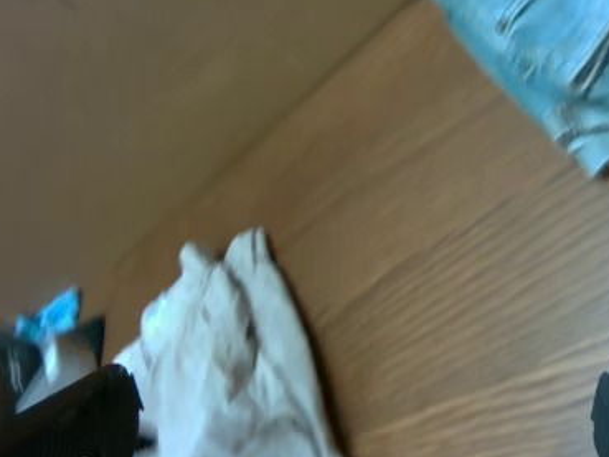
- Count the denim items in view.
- one
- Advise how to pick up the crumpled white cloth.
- Pinch a raised fold and lift gently.
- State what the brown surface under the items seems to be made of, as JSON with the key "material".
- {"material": "wood"}
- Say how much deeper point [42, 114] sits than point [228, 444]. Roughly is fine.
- 4 in
